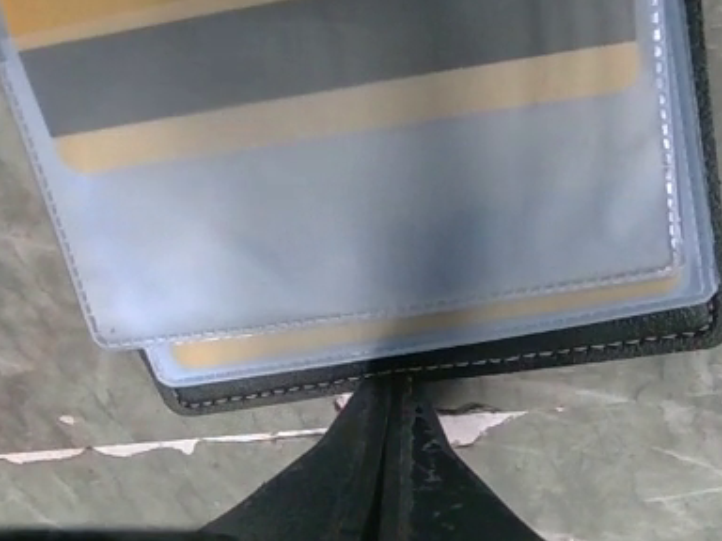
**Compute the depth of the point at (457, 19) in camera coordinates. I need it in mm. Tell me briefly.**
Along the camera's viewing axis, the point at (457, 19) is 107 millimeters out.

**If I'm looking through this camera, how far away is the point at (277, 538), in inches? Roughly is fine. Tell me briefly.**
The depth of the point at (277, 538) is 3 inches.

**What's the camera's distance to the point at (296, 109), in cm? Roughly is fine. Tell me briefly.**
The depth of the point at (296, 109) is 12 centimeters.

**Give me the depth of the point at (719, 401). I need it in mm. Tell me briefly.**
The distance from the camera to the point at (719, 401) is 140 millimeters.

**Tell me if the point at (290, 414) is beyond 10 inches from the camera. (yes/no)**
no

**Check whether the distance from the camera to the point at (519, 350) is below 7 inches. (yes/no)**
yes

